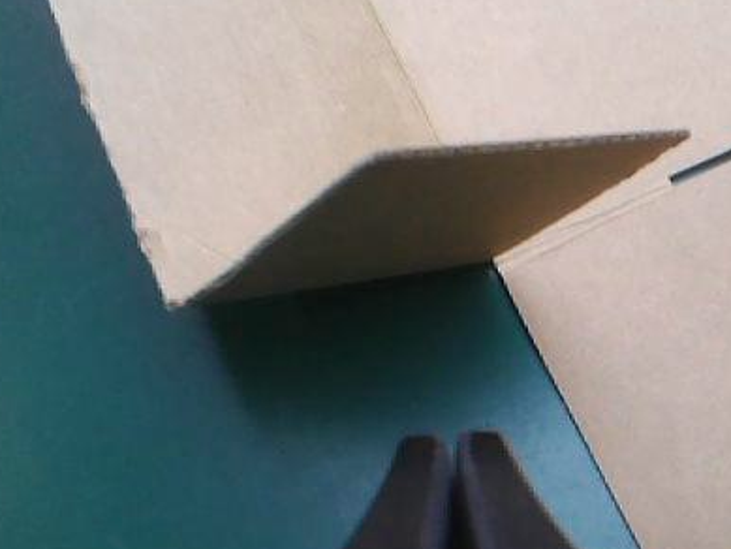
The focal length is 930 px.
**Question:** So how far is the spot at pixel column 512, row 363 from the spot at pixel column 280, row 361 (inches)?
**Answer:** 2.6 in.

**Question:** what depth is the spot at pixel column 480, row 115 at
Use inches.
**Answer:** 11.3 in.

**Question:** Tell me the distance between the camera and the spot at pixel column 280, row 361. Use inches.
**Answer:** 10.5 in.

